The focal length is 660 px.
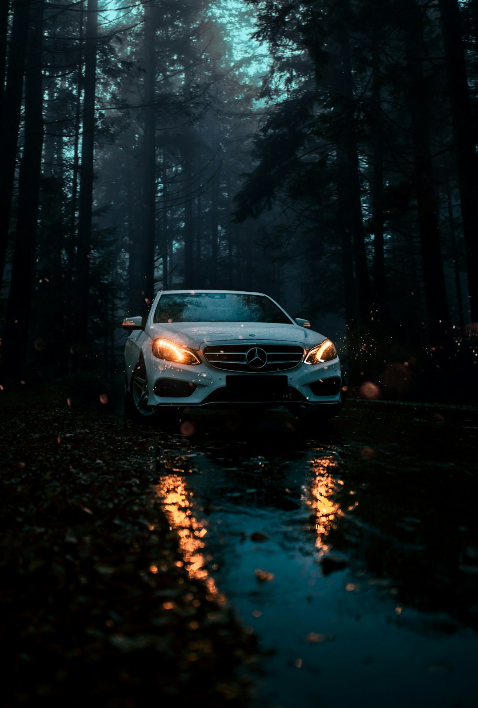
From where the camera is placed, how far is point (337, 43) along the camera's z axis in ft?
84.5

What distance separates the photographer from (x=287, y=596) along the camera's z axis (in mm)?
2342

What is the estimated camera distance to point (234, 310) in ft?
30.2

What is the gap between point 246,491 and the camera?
4.18m

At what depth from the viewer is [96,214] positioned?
103ft

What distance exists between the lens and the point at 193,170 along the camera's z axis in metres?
47.8

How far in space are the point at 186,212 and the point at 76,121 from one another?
52.0 feet

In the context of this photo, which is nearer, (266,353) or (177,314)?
(266,353)

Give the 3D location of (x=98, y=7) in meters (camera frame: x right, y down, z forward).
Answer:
(-5.93, -14.65, 27.83)

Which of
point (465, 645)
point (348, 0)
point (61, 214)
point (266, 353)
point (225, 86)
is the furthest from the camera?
point (225, 86)

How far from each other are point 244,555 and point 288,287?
7680 centimetres

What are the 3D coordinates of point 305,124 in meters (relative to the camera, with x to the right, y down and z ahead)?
(2.71, -9.39, 26.89)

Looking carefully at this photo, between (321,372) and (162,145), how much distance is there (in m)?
36.7

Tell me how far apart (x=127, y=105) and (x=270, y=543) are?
28.8 meters

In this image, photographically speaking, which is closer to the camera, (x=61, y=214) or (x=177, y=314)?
(x=177, y=314)

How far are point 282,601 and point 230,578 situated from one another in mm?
302

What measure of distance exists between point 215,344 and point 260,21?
15516mm

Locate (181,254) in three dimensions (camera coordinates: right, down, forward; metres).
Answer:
(-6.73, -11.60, 76.62)

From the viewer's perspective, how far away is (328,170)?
25.5m

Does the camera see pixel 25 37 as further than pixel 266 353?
Yes

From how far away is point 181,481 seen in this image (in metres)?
4.46

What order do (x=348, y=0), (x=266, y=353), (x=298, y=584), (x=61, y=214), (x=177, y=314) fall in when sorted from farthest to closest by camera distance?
(x=61, y=214) → (x=348, y=0) → (x=177, y=314) → (x=266, y=353) → (x=298, y=584)

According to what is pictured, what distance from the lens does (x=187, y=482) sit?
4.45 metres
